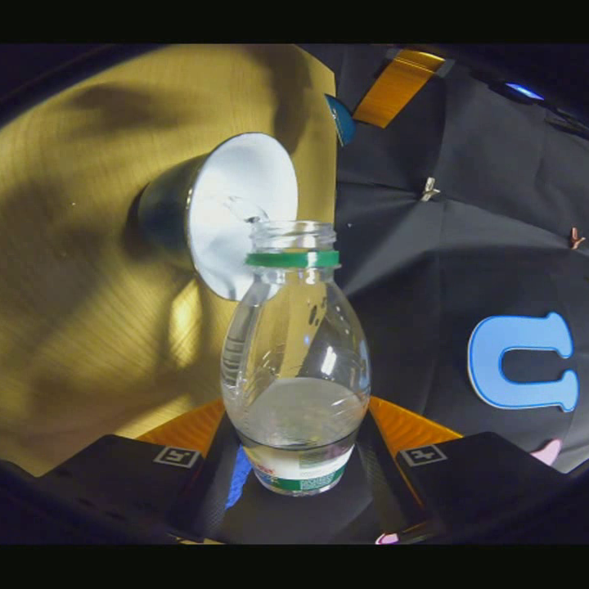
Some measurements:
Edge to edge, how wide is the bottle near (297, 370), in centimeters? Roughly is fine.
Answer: ~6 centimeters
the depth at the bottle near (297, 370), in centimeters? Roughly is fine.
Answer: ~9 centimeters
